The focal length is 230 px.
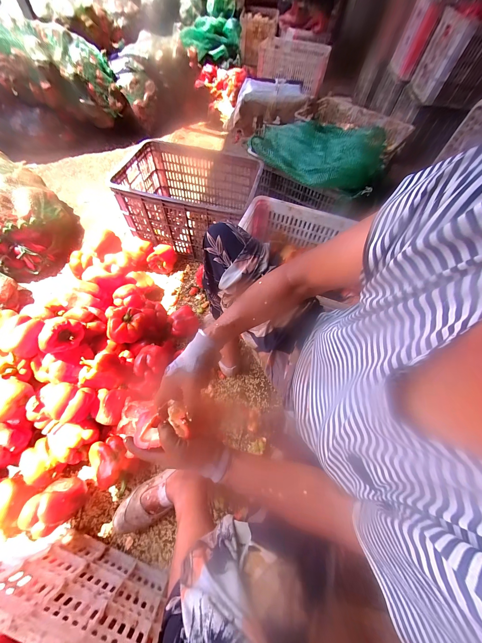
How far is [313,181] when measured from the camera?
2.789ft

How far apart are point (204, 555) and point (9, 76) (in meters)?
2.085

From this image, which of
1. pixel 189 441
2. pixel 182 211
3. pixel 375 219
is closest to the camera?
pixel 375 219

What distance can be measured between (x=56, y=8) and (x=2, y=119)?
3.218ft

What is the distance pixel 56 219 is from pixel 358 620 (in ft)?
5.277

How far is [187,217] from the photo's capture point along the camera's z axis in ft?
2.762

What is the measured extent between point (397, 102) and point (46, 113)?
219.0 centimetres

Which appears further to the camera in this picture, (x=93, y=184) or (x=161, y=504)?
(x=93, y=184)

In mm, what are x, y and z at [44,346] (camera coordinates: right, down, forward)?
(-493, 62, 572)

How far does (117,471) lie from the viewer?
1.864 ft

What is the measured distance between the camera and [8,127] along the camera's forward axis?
4.142 ft

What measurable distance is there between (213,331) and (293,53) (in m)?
2.720

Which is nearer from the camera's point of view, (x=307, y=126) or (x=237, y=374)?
(x=237, y=374)

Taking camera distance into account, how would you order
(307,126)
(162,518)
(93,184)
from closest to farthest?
(162,518) → (307,126) → (93,184)

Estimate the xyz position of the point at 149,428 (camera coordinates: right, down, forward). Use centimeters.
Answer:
(-15.6, 18.3, 38.7)

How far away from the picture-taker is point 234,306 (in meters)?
0.390

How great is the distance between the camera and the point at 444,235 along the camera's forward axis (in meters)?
0.176

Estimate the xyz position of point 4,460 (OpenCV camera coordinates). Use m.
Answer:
(-0.574, 0.337, 0.551)

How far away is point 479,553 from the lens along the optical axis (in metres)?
0.138

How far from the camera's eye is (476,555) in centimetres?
13.9

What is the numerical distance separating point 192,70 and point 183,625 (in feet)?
7.303

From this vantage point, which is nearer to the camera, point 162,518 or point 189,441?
point 189,441

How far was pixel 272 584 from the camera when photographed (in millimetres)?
284
